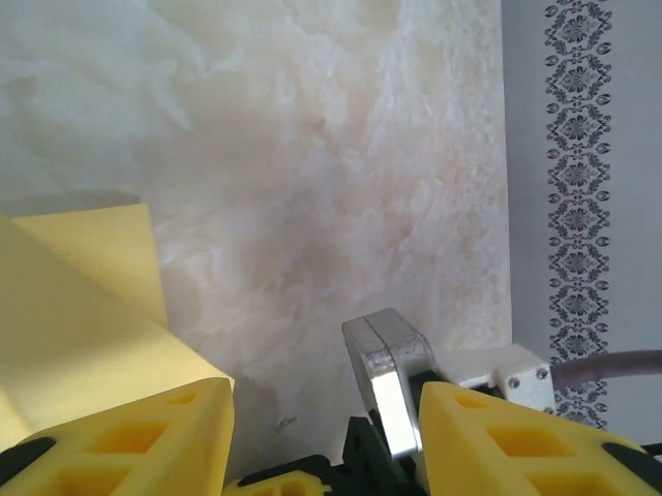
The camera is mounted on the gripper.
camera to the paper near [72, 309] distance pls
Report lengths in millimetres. 124 mm
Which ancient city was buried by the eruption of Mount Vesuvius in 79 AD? Pompeii was buried by that eruption, along with nearby towns such as Herculaneum.
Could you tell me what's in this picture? It's a close view of a pale, marble-patterned surface with folded yellow paper-like material on the left, a robot gripper's yellow fingers and a metal-and-white part at the bottom, and a grey area with a dark ornamental pattern on the right.
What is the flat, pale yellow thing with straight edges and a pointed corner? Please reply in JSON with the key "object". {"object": "yellow paper-like sheet"}
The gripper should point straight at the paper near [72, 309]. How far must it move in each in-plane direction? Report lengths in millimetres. 78 mm to the left, 1 mm up
